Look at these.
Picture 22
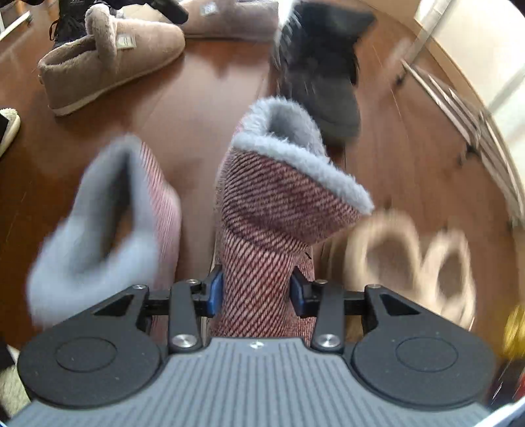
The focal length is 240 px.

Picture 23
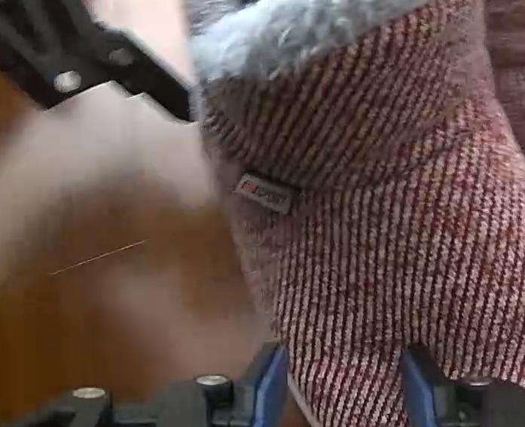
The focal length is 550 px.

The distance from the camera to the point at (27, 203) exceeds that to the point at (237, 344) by 6 cm.
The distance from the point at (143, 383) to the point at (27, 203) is 12 cm.
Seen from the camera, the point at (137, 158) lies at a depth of 28 cm.
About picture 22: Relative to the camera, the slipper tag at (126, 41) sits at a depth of 27 cm.
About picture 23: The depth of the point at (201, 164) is 27 cm.
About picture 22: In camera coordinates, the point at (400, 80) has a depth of 47 cm.
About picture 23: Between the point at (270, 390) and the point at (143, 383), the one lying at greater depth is the point at (143, 383).
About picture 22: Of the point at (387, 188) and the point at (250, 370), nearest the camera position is the point at (250, 370).
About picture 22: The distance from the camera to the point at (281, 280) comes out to 11 cm.
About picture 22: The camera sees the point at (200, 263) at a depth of 23 cm.
